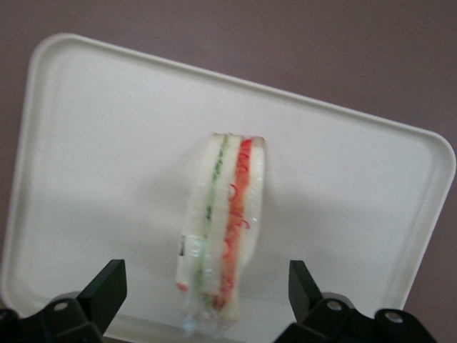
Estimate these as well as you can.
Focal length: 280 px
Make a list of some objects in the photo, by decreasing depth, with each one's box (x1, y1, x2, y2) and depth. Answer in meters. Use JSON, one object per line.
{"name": "white tray", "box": [1, 34, 456, 343], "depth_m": 0.250}
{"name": "wrapped sandwich", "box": [176, 134, 265, 333], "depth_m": 0.208}

